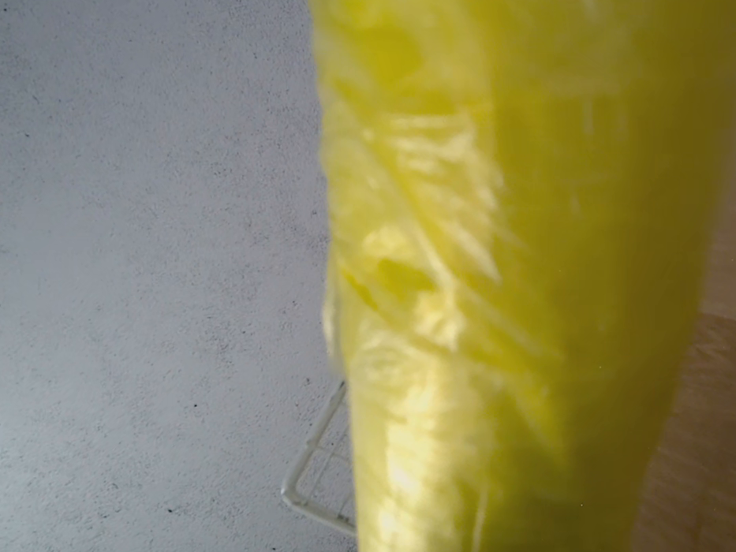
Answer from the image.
At what distance from the camera does the spot at pixel column 363, row 387 appear? In m, please. -> 0.074
What's the camera's distance to the spot at pixel column 22, row 243? In m, please. -> 0.613
What's the 3D distance the spot at pixel column 118, row 264 to the spot at pixel column 22, row 243? In m, please. -> 0.082
